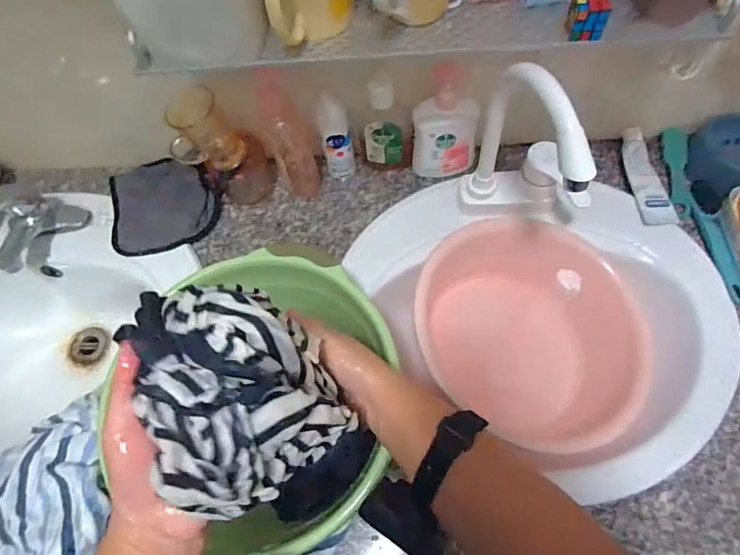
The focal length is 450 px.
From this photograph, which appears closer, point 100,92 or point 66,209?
point 66,209

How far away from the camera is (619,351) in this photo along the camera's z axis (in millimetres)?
602

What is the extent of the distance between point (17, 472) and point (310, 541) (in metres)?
0.340

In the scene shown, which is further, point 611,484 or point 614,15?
point 611,484

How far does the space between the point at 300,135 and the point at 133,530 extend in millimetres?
506

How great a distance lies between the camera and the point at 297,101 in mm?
604

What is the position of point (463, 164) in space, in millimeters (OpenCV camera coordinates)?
(145, -174, 693)

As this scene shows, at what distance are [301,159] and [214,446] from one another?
0.487 m

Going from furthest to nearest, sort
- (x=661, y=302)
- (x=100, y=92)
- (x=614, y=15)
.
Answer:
(x=100, y=92)
(x=661, y=302)
(x=614, y=15)

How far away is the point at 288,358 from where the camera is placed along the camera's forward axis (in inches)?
12.61

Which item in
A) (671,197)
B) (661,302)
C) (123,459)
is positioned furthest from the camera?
(671,197)

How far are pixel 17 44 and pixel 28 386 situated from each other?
0.532 meters

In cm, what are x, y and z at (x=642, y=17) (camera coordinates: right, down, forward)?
(26.8, -25.6, 43.4)

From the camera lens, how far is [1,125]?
30.29 inches

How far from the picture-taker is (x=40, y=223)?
2.295 feet

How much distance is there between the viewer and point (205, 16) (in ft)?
1.446

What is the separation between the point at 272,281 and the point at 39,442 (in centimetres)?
31.7

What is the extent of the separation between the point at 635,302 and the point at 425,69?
42.5cm

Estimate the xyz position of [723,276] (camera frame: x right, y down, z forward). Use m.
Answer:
(0.488, -0.002, 0.603)

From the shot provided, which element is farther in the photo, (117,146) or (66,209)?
(117,146)

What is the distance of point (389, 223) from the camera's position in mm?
680

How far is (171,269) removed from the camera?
2.248 ft

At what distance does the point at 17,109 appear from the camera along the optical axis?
2.543ft
